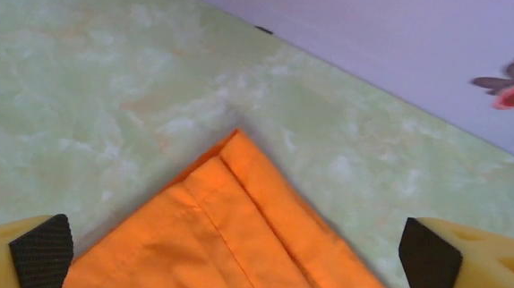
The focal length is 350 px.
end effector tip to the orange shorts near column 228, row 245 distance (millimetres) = 157
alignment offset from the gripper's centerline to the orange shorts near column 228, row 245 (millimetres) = 4 left, 128 down
